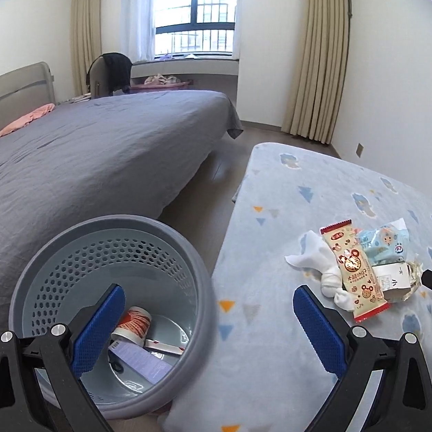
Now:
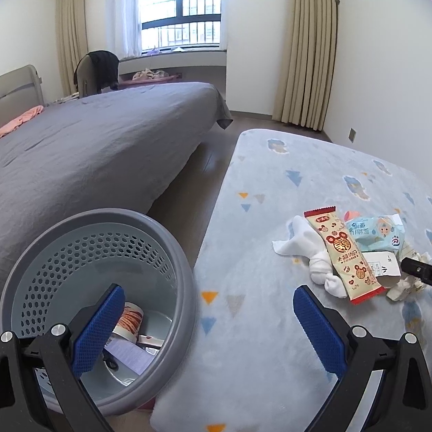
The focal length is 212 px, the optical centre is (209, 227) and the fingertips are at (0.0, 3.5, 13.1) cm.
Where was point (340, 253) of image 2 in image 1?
[350, 273]
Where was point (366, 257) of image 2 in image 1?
[377, 271]
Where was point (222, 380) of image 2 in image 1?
[238, 382]
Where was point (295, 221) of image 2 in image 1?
[309, 236]
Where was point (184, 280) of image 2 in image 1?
[205, 289]
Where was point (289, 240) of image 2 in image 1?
[302, 254]
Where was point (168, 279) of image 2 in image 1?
[183, 287]
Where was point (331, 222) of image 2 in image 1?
[344, 239]
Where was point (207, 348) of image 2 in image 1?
[225, 352]
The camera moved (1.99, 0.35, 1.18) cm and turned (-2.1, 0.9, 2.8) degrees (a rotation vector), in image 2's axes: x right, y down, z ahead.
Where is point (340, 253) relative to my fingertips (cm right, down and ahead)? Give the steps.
Same point in image 1: (350, 273)
Lens distortion: too large to triangulate
Depth by eye ~ 20.0 cm
Right of the camera ~ 14.4 cm
Down from the camera ~ 2.9 cm
Offset = (right, down, depth) - fingertips = (14.4, 2.9, 20.0) - (0.0, 3.5, 13.1) = (14.4, -0.6, 6.9) cm
Would closing now pinch that exact spot? no
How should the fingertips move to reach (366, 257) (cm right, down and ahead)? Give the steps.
Same point in image 1: (377, 271)
Lens distortion: too large to triangulate
Depth by eye ~ 19.3 cm
Right of the camera ~ 18.0 cm
Down from the camera ~ 3.4 cm
Offset = (right, down, depth) - fingertips = (18.0, 3.4, 19.3) - (0.0, 3.5, 13.1) = (18.0, -0.1, 6.2) cm
Would closing now pinch that exact spot? no
